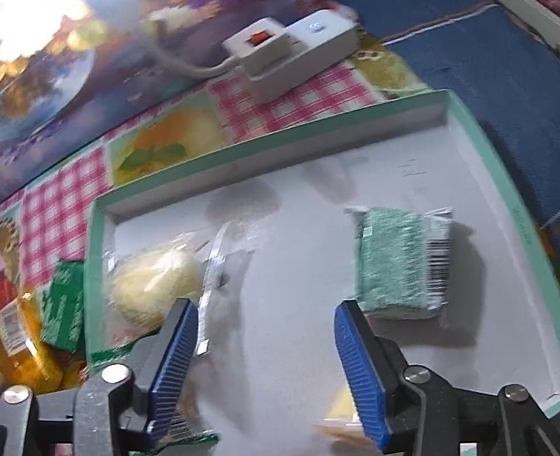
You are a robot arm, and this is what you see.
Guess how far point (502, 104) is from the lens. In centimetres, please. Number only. 24.7
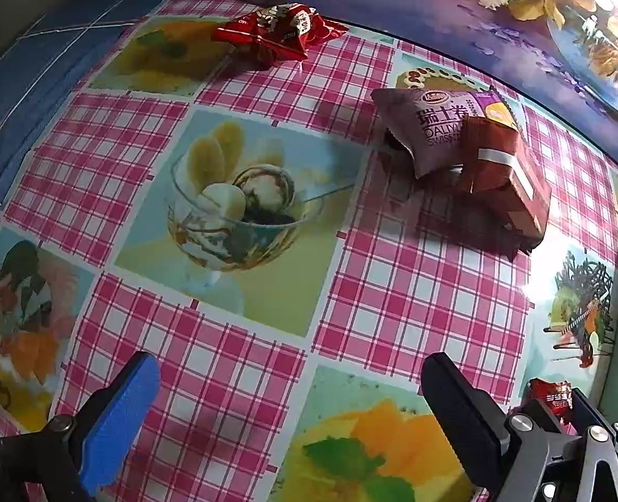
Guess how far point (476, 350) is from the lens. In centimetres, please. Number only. 15.4
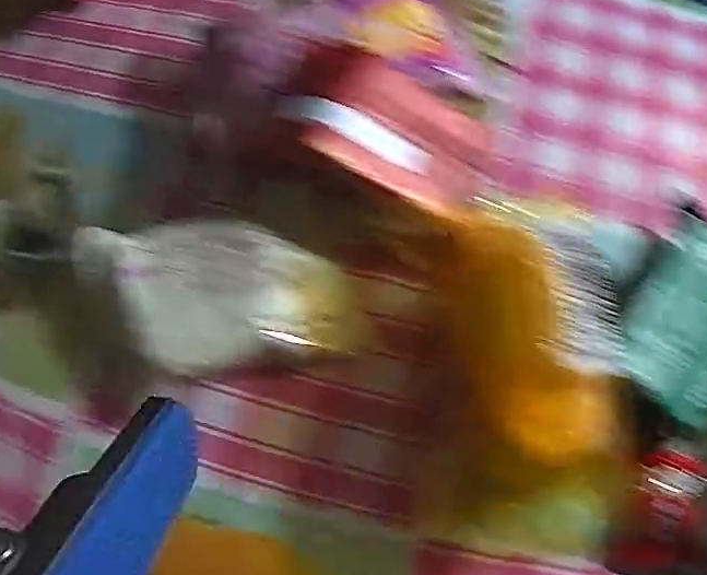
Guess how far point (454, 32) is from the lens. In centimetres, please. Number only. 24.3
